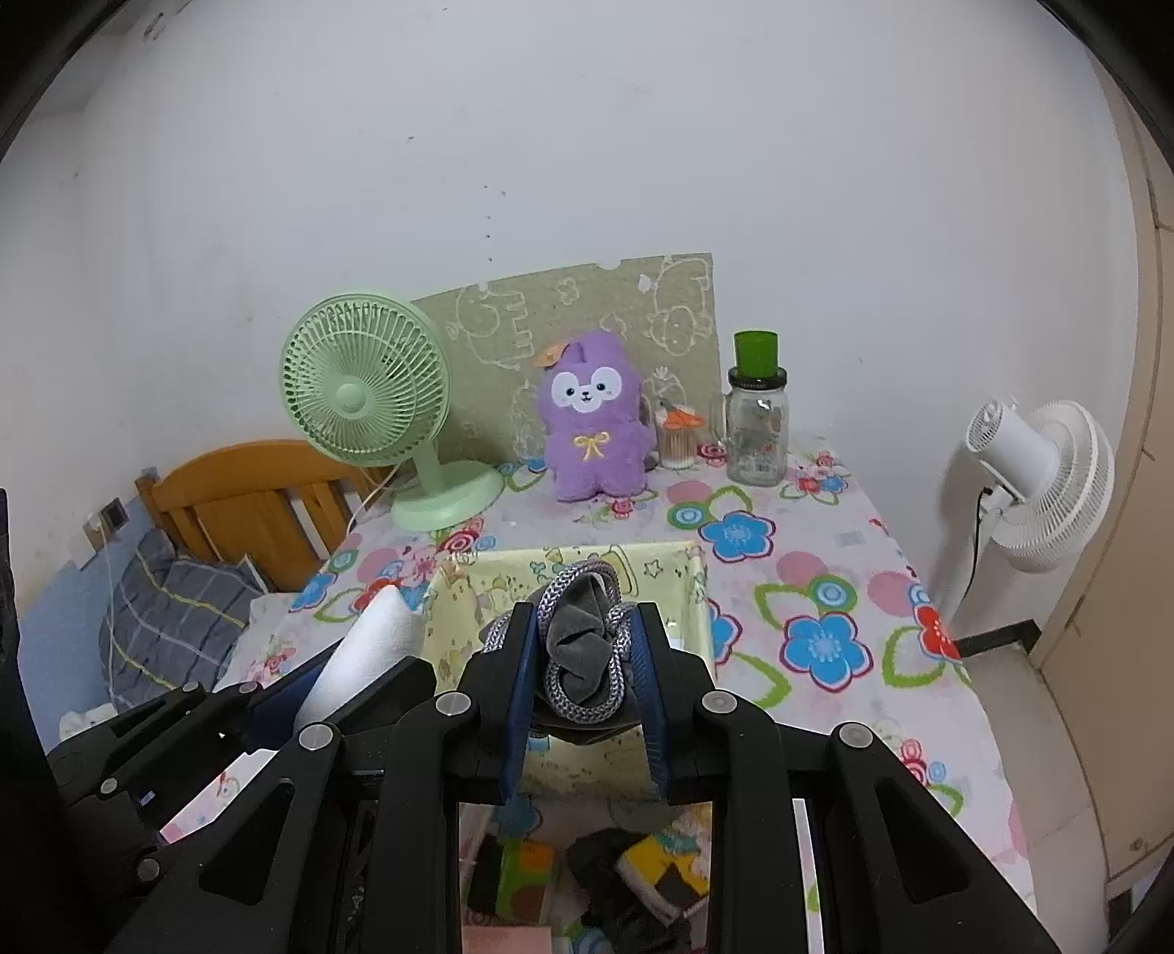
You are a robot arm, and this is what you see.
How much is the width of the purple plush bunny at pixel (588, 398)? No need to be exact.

Approximately 12 centimetres.

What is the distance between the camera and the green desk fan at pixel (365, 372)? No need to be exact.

Approximately 43 centimetres.

